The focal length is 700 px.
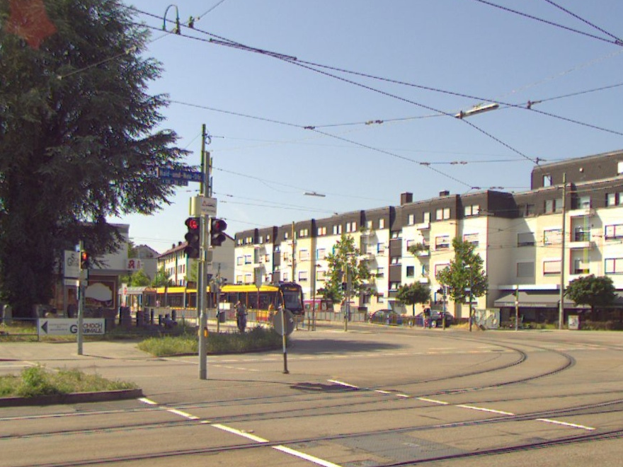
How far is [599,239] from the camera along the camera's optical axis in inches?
2484

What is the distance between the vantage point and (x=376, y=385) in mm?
12799

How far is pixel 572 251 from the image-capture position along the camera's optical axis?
214ft

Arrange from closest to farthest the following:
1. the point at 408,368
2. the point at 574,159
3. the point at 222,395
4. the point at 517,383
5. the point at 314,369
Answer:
1. the point at 222,395
2. the point at 517,383
3. the point at 314,369
4. the point at 408,368
5. the point at 574,159

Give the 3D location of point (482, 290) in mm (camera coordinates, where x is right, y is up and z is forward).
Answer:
(16270, -5396, 68640)

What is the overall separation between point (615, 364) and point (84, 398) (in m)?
14.3

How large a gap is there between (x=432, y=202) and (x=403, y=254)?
6.88m

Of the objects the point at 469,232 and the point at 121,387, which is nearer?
the point at 121,387

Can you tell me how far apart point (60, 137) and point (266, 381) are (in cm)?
2444

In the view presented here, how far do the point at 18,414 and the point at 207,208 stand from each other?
6545mm

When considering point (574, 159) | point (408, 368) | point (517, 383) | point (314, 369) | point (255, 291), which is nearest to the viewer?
point (517, 383)

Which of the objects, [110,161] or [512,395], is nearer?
[512,395]

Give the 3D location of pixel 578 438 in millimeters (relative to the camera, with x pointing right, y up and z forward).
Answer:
(3092, -2307, 8283)

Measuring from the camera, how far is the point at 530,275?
68.4 meters

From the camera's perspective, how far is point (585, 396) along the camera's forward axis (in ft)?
40.0

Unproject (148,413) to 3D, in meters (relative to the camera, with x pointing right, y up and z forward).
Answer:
(-2.20, -2.32, 9.07)

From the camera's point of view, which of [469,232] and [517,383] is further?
[469,232]

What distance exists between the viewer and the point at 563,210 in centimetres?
6565

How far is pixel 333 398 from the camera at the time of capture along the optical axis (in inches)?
441

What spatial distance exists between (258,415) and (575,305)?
208 feet

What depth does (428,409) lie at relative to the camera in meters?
10.2

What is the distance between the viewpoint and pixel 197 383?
1212 centimetres

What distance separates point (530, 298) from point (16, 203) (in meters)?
47.2
